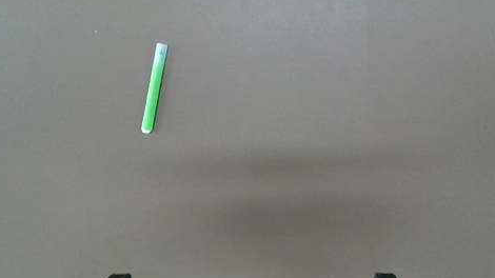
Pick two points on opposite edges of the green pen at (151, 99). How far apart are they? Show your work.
Physical size ≈ 13.3 cm
Endpoints: (145, 133), (162, 43)
Apparent size = √((162 − 145)² + (133 − 43)²) = 92 px
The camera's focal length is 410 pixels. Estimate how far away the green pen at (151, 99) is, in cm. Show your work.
Distance = focal length × physical size ÷ apparent size = 410 × 13.3 ÷ 92 = 59.3 cm
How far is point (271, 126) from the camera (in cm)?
59.4
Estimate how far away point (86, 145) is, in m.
0.609
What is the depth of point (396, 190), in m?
0.602
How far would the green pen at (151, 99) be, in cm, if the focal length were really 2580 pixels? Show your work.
Distance = focal length × physical size ÷ apparent size = 2580 × 13.3 ÷ 92 = 373.0 cm
